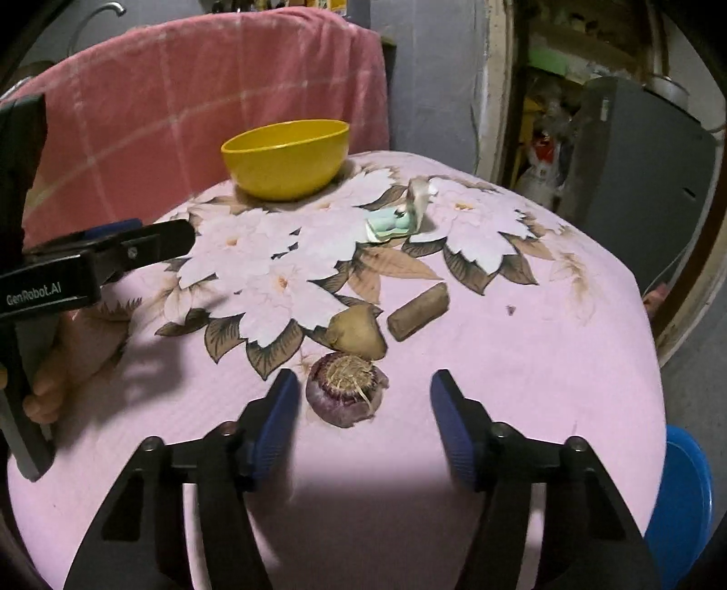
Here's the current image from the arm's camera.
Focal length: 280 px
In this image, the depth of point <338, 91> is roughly 37.0cm.
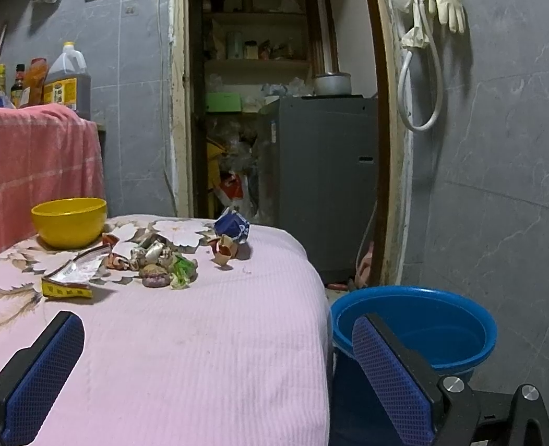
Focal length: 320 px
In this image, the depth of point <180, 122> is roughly 88.6cm.
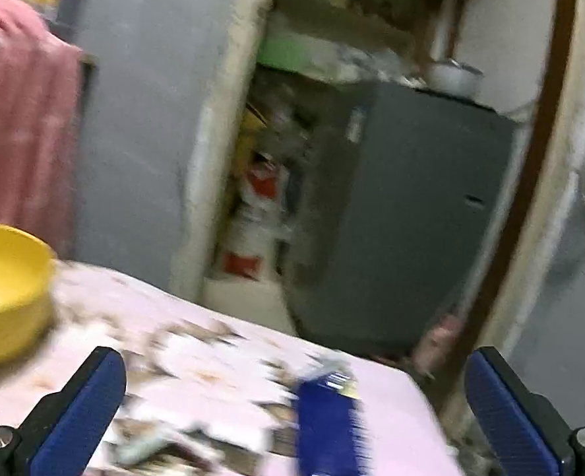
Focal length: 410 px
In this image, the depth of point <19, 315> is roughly 21.6cm.
